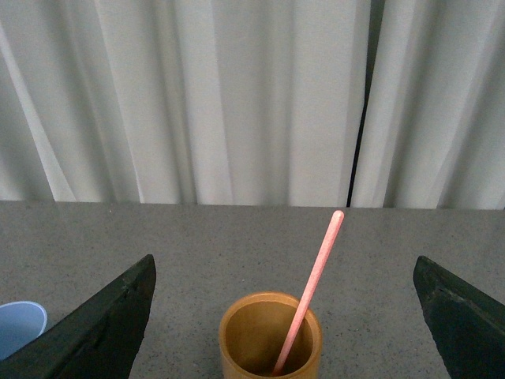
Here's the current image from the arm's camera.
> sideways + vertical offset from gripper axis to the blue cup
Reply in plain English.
The sideways and vertical offset from the gripper's axis to the blue cup is 23.2 cm left and 19.0 cm down.
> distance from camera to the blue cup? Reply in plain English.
From the lens, the blue cup is about 30.5 cm away.
